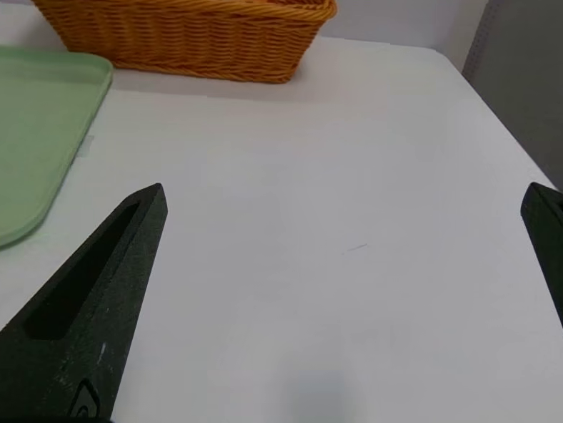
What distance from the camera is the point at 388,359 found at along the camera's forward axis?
24.6 cm

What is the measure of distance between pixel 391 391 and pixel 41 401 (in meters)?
0.201

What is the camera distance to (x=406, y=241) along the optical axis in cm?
32.3

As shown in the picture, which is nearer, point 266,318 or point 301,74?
point 266,318

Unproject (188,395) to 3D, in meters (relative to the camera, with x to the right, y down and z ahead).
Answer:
(-0.044, 0.087, 0.219)

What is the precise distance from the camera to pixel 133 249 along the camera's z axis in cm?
9.7

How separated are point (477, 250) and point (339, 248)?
102mm

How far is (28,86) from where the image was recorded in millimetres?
419

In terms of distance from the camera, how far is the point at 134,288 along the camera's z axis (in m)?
0.099

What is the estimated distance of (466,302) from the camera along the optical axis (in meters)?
0.284

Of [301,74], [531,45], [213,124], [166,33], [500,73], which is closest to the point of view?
[213,124]

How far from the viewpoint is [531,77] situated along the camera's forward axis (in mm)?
757

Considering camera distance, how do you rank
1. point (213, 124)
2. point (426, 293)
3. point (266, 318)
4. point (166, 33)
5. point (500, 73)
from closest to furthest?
point (266, 318)
point (426, 293)
point (213, 124)
point (166, 33)
point (500, 73)

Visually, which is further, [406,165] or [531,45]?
[531,45]

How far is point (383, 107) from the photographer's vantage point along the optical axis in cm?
48.3

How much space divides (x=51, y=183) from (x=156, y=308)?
0.132 m

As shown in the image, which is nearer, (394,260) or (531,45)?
(394,260)

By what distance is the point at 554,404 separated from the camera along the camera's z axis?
0.235m

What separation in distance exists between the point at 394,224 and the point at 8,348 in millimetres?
291

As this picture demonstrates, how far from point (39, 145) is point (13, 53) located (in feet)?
0.526

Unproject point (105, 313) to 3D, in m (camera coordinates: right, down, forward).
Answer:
(-0.031, 0.018, 0.083)

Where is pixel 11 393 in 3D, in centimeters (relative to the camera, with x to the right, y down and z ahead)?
(-3.7, 2.5, 6.4)

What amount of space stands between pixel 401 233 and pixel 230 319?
0.141 m
